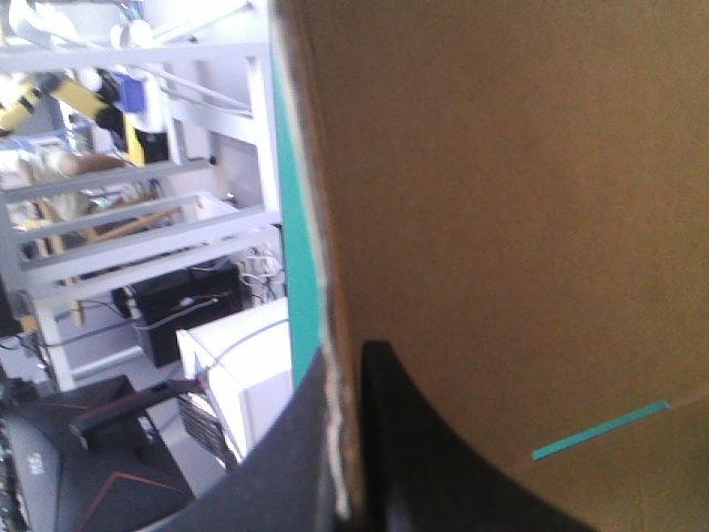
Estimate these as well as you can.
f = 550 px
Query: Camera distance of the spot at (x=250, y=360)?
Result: 166 cm
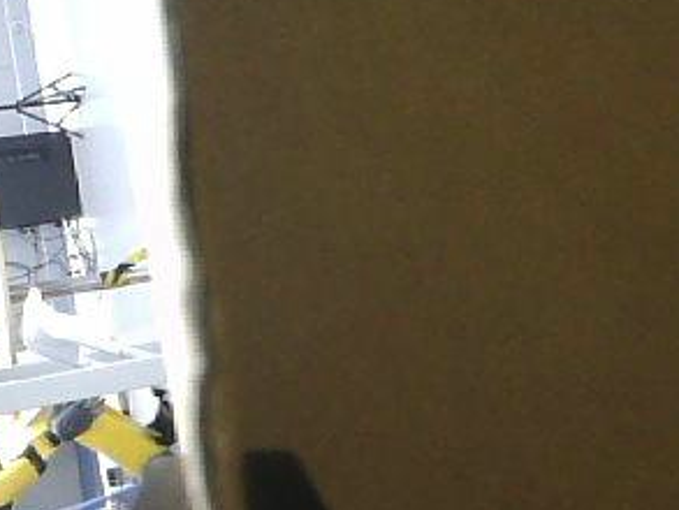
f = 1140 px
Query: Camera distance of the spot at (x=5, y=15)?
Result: 597 cm
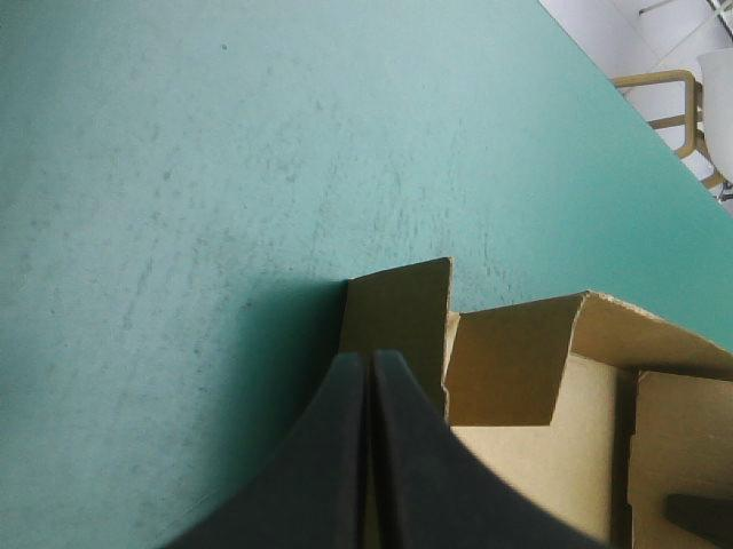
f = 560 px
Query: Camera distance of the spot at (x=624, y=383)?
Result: 51 cm
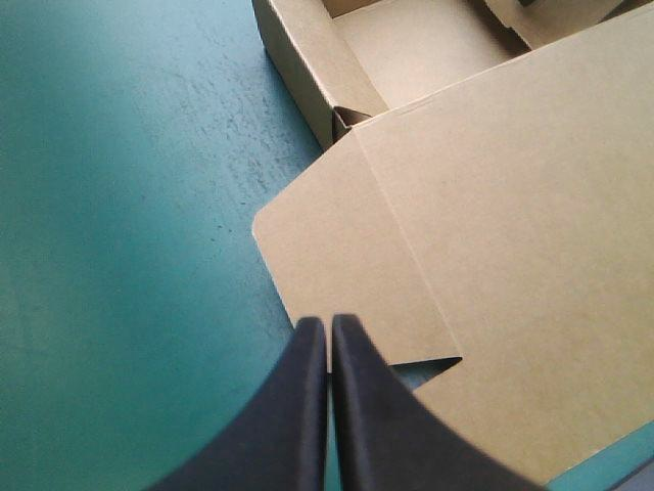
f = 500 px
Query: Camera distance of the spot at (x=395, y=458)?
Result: 6 cm
